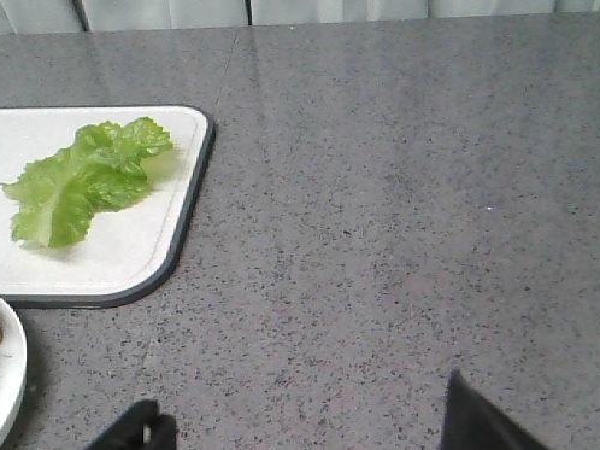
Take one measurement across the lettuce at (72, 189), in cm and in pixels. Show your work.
True size ~ 14.0 cm
Endpoints: (11, 231), (163, 129)
Size in pixels = sqrt((163 - 11)**2 + (231 - 129)**2) = 183 px
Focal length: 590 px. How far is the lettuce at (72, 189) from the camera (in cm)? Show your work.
Depth = focal length * true size / size in pixels = 590 * 14.0 / 183 = 45.1 cm
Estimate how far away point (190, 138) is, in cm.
51.2
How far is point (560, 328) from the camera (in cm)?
35.4
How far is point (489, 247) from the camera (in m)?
0.405
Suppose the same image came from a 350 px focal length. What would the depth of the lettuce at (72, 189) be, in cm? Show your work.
Depth = focal length * true size / size in pixels = 350 * 14.0 / 183 = 26.8 cm
